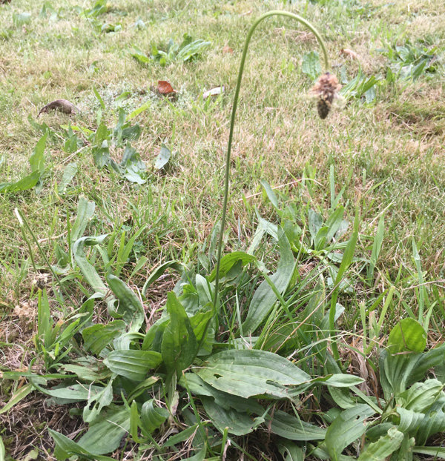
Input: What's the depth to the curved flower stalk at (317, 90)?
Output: 28.6 cm
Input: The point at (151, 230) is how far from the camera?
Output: 46.7 cm
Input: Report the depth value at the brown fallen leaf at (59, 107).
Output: 65.7 cm
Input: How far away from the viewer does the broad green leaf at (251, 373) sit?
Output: 34.3 cm
